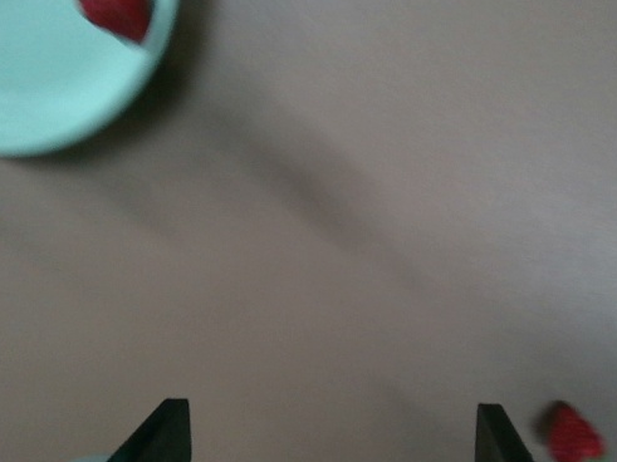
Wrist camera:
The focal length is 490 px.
### to point at the loose berry how must the gripper move in left right and up down
13.0cm right, then 5.7cm down.

### can u tell if the plate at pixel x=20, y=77 is left or right of gripper
Left.

### How far does the hand have to reach forward to get level with the plate?
9.9cm.

### camera image wise should i go up or down to be aiming at the plate
Up.

